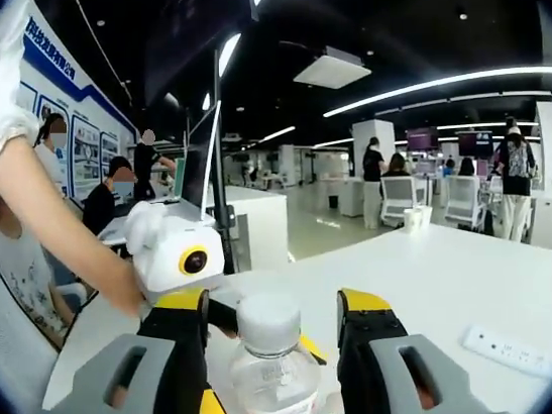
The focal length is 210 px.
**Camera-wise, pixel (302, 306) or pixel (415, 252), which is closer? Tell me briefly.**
Pixel (302, 306), it seems.

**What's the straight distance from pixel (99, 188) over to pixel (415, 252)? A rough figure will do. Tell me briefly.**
I'd say 189 centimetres.

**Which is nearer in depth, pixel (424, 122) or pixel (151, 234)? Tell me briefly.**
The closer one is pixel (151, 234).

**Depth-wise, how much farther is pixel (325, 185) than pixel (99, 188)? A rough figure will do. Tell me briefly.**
About 381 centimetres.

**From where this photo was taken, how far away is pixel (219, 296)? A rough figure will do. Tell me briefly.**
18 centimetres from the camera.

